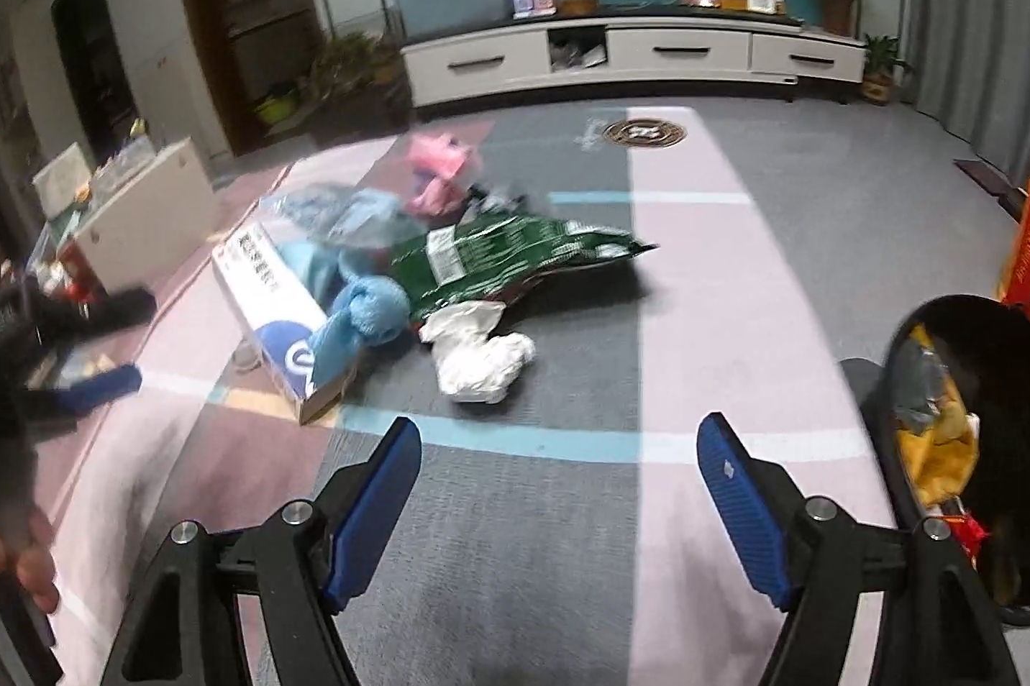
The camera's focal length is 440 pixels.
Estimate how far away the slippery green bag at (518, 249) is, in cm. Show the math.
Actual size ~ 4.0 cm
Edge pixels: (508, 215), (529, 286)
Size in pixels = sqrt((529 - 508)**2 + (286 - 215)**2) = 74 px
Distance = focal length * actual size / size in pixels = 440 * 4.0 / 74 = 23.8 cm
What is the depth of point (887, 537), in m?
0.062
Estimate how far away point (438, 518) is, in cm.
16.8
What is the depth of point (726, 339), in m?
0.223
